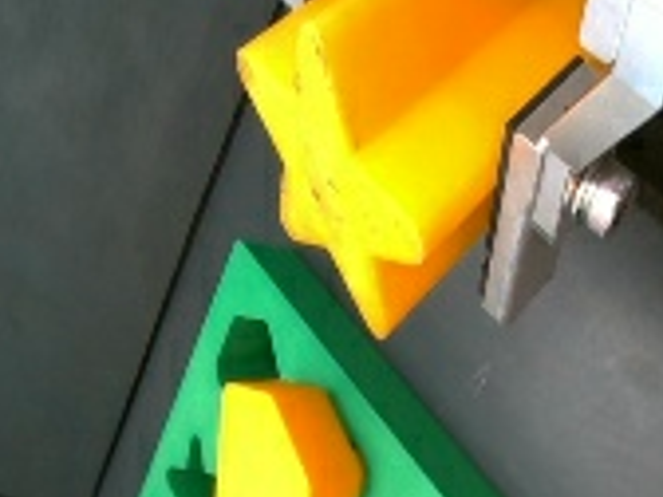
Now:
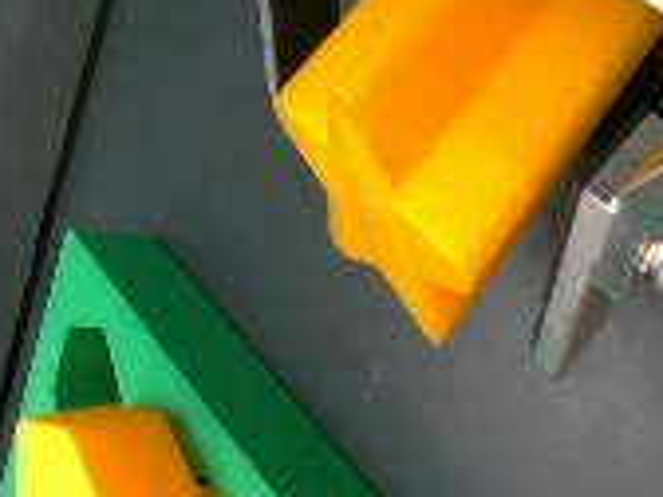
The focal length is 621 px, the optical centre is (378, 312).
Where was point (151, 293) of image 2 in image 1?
[302, 296]
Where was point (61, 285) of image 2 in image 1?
[229, 281]
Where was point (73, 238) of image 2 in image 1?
[240, 245]
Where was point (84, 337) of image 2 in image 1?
[246, 325]
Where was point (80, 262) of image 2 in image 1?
[247, 265]
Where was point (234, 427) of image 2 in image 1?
[377, 406]
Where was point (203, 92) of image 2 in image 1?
hidden
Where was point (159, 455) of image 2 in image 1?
[326, 420]
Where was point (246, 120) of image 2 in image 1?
hidden
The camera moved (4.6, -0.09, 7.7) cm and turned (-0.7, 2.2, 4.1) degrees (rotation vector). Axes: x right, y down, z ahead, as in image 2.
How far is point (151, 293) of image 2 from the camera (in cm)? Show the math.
Same point in image 1: (302, 296)
Lens distortion: small
With the camera's turn undone = (302, 296) rotated by (0.7, -2.2, -4.1) degrees = (276, 295)
Shift in x = 276 - 151 = 125 px
Pixels from centre = 276 - 378 = -102 px
Depth = (focal length * move right - pixels from centre * move ahead) / shift = (621 * 4.6 - (-102) * 7.7) / 125 = (2856.6 - (-785.4)) / 125 = 3642 / 125 = 29.1 cm
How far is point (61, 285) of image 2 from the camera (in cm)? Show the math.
Same point in image 1: (229, 281)
Lens distortion: small, but non-square pixels can throw off triangulation
Depth ~ 29.5 cm
